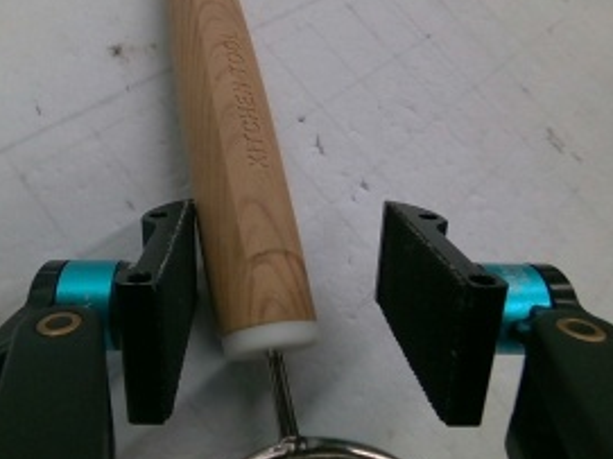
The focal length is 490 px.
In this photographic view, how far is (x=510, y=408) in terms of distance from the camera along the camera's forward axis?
0.122m

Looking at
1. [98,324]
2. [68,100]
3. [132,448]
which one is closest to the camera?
[98,324]

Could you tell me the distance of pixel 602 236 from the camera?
0.173 m

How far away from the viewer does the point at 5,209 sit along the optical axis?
0.097 meters

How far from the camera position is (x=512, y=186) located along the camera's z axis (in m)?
0.164

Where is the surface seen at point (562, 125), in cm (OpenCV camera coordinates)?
(9.1, -3.8, 18.8)

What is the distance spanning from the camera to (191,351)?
0.339 feet

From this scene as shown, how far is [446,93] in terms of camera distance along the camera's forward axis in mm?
170

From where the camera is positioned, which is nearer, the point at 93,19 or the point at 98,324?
the point at 98,324

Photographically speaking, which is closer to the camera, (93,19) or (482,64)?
(93,19)

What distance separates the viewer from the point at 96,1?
126 mm

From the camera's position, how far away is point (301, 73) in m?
0.147

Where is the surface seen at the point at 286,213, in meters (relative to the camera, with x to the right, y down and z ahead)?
(-0.005, -0.003, 0.103)

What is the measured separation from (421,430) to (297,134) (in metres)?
0.081

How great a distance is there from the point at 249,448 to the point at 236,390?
1.2cm

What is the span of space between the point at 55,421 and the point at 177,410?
54mm

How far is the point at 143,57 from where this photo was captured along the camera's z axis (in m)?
0.126

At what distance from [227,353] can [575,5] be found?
0.221 meters

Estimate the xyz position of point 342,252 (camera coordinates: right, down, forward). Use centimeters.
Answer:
(0.9, 0.6, 12.9)

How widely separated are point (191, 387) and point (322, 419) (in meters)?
0.030

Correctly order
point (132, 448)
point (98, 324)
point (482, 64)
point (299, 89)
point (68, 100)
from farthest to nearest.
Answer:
point (482, 64)
point (299, 89)
point (68, 100)
point (132, 448)
point (98, 324)

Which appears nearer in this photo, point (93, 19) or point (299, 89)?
point (93, 19)
